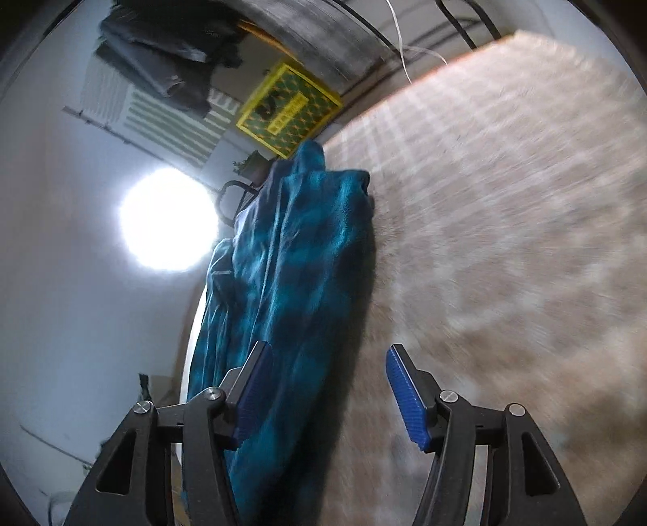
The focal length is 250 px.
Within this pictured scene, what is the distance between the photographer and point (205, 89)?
0.576 m

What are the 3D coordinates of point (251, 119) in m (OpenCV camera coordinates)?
(-0.277, -0.621, 0.787)

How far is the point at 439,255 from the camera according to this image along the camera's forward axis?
160mm

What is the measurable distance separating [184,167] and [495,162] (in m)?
1.291

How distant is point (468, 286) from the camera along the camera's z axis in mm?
135

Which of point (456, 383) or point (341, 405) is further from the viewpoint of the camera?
point (341, 405)

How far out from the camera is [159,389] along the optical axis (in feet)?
6.758

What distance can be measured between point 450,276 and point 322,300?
0.094 meters

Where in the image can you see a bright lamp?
(165, 218)

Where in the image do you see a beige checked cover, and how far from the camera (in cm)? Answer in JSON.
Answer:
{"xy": [505, 226], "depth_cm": 12.6}

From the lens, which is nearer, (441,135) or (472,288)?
(472,288)

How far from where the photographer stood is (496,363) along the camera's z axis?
0.343 feet

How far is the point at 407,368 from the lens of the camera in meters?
0.094

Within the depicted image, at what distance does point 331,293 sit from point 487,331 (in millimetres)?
114

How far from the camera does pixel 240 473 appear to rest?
0.144 meters

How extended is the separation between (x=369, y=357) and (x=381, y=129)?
28.5 cm

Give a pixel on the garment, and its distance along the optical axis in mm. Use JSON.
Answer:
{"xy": [291, 275], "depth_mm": 203}

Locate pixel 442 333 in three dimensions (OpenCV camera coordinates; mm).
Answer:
(73, 32, 138)

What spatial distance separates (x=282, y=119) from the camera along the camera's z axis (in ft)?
2.596
